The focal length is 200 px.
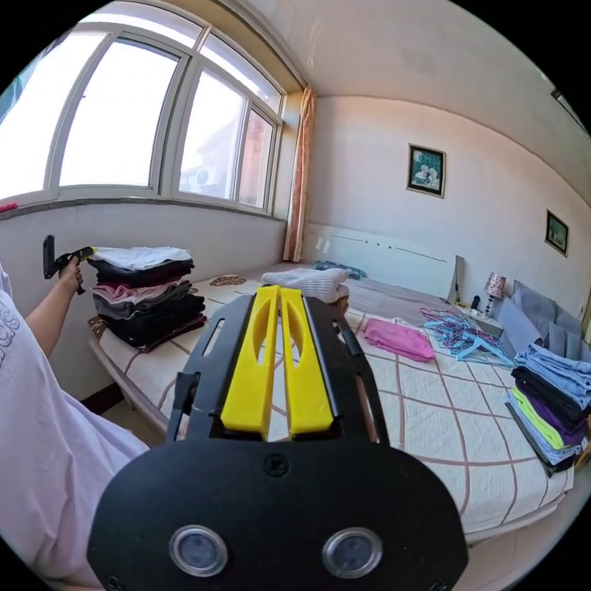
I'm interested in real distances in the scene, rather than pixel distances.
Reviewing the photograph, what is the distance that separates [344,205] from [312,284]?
2.07 metres

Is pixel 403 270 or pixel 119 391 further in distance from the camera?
pixel 403 270

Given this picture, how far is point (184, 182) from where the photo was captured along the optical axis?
1306 mm

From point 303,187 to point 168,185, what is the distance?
5.312 ft

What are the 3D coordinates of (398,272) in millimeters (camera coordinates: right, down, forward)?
(1292, -310, 2340)

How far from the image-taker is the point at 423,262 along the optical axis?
7.204 ft

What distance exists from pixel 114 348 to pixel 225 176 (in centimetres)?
177.5

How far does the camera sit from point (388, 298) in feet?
5.55

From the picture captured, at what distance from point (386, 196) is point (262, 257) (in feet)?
5.67

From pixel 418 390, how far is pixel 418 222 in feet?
7.66

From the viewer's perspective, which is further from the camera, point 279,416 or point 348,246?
point 348,246

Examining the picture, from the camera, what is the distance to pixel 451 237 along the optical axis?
2046mm

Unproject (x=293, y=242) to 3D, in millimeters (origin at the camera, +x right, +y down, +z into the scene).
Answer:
(-18, -671, 2490)

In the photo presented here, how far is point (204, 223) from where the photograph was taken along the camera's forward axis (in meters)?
1.33

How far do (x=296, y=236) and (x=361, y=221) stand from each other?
87.0 cm

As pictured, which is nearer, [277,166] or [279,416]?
[279,416]

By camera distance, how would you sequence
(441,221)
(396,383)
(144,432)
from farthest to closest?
(441,221) > (144,432) > (396,383)

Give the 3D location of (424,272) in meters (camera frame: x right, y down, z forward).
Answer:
(1.594, -0.316, 2.205)

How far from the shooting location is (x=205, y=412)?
55 mm

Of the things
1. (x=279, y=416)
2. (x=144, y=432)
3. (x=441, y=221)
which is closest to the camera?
(x=279, y=416)

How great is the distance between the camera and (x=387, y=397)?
50.1 cm

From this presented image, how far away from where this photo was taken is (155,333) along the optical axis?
21.59 inches

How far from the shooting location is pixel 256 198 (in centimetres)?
238.5
